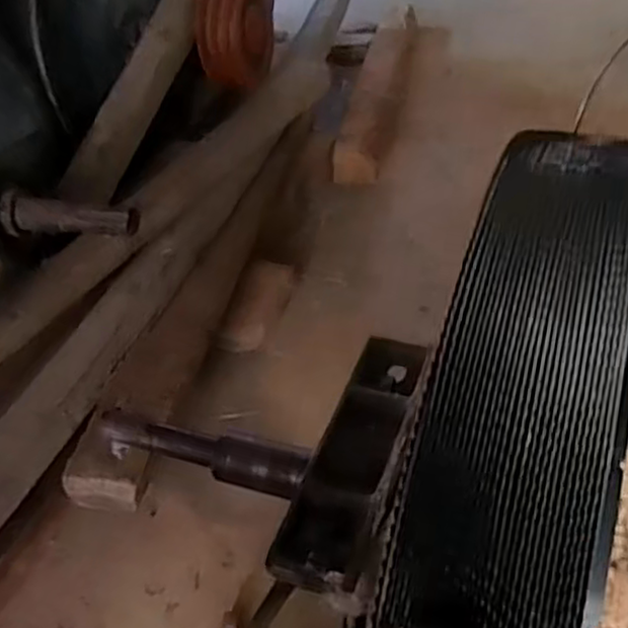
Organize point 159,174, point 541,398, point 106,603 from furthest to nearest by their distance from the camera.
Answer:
point 159,174
point 106,603
point 541,398

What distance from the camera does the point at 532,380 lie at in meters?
0.33

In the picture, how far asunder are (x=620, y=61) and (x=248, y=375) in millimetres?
1444

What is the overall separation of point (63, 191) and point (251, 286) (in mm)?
376

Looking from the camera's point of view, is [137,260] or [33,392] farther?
[137,260]

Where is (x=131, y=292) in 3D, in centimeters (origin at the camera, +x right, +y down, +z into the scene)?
(-29.7, -3.5, 120.3)

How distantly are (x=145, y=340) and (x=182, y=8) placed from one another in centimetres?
64.8

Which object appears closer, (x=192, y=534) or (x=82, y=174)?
(x=192, y=534)

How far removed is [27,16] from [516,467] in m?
1.25

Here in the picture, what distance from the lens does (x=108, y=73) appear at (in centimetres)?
145.9

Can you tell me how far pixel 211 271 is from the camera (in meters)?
1.33

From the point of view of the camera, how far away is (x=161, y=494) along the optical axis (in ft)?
3.70

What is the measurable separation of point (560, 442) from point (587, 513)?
0.101 feet

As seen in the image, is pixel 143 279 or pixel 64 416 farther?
pixel 143 279

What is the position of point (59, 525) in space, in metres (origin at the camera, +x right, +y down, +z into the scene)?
(-0.370, 0.307, 1.073)

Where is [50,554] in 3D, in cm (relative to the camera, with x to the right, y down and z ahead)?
(-37.7, 34.4, 105.5)

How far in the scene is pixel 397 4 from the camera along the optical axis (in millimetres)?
2469

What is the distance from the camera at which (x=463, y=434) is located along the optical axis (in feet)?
1.06

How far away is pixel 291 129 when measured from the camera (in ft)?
5.30

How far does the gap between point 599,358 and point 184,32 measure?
49.41 inches

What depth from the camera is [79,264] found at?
117.3 cm

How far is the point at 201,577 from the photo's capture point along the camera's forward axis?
3.363 ft

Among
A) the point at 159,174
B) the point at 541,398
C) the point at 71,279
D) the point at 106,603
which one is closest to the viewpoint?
the point at 541,398
